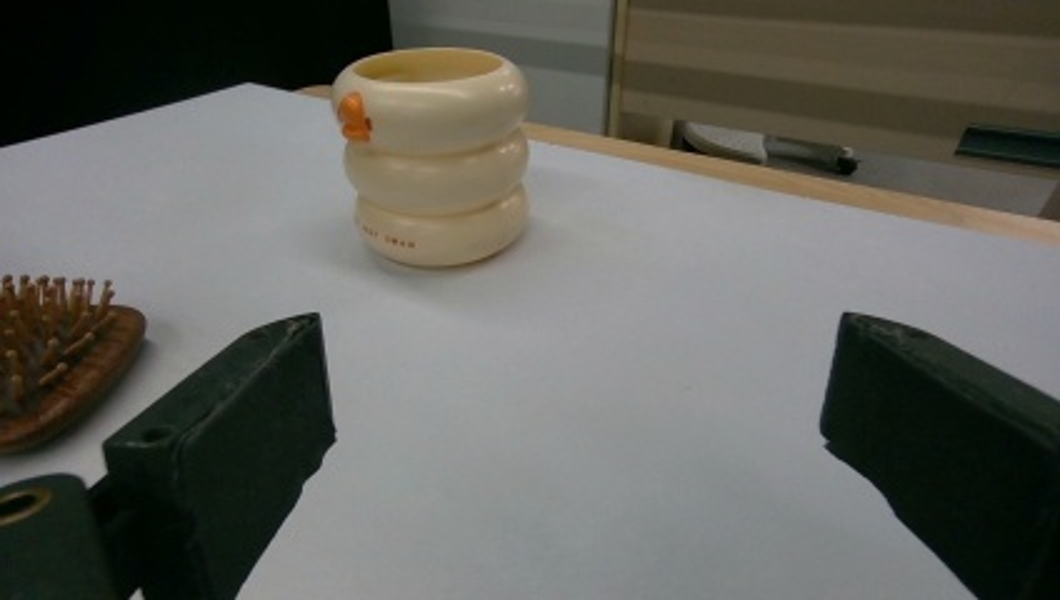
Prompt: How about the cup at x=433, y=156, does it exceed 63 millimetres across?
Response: Yes

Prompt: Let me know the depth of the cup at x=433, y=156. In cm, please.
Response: The distance between the lens and the cup at x=433, y=156 is 26 centimetres.

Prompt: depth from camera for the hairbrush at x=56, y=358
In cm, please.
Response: The hairbrush at x=56, y=358 lies at roughly 21 centimetres from the camera.

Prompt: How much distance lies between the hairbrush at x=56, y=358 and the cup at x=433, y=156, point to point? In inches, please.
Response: A straight line from the hairbrush at x=56, y=358 to the cup at x=433, y=156 would be 7 inches long.

